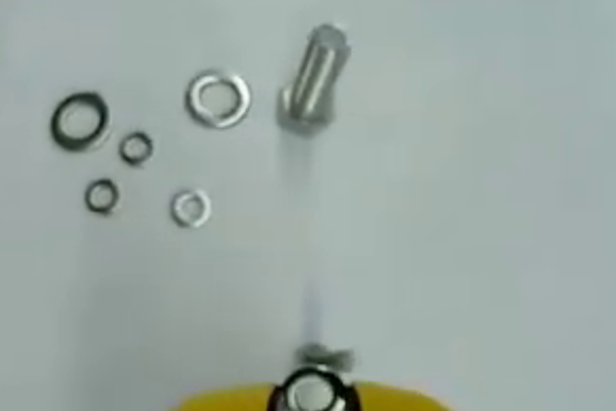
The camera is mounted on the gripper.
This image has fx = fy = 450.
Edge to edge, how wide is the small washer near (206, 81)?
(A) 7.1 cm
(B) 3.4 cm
(B) 3.4 cm
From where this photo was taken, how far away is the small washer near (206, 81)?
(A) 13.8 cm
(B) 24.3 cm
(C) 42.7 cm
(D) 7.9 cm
(B) 24.3 cm
